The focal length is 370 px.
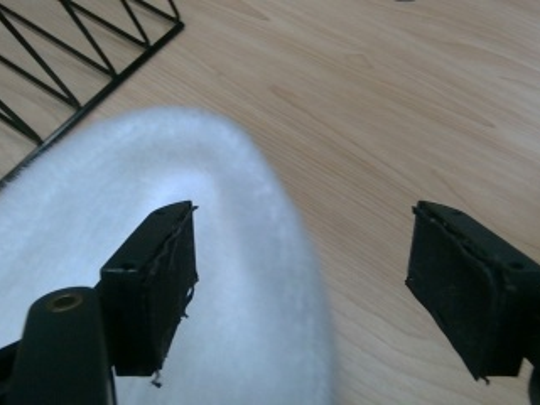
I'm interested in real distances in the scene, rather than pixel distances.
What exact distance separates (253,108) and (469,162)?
142 mm

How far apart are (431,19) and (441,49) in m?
0.031

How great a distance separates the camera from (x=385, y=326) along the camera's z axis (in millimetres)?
188

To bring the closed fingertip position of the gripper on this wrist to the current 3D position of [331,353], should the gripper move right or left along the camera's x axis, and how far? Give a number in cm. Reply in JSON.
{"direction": "right", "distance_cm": 2.1}

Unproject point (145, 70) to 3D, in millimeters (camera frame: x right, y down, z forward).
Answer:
(-82, -87, 241)

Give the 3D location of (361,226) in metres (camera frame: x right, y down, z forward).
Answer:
(0.052, 0.014, 0.209)

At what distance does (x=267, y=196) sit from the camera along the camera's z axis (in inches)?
7.87

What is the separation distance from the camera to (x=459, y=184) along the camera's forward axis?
22.5cm

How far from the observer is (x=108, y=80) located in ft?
0.774

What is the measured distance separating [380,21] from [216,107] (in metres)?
0.146

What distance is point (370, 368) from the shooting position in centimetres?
17.9

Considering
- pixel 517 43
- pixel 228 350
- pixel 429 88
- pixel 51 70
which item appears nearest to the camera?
pixel 228 350

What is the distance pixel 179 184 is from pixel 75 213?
54mm

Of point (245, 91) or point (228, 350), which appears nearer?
point (228, 350)

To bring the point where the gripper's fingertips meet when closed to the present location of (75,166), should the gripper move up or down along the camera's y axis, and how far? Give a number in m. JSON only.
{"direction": "up", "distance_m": 0.026}

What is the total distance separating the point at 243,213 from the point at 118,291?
129 mm

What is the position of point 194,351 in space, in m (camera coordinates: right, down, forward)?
(-0.036, 0.071, 0.174)

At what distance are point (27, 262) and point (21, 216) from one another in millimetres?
23

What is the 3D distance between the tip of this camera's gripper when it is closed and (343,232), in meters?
0.100

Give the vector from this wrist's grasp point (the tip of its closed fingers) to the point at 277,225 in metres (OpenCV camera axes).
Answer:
(-0.006, 0.006, 0.082)

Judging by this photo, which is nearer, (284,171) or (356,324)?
(356,324)

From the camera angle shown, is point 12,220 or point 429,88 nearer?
point 12,220

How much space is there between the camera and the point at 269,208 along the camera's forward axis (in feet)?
0.647

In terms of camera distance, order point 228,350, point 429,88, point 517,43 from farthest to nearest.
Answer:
point 517,43
point 429,88
point 228,350

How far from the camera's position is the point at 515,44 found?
27.6 centimetres

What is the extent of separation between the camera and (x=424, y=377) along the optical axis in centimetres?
18.0

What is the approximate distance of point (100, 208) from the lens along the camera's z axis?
0.191 meters
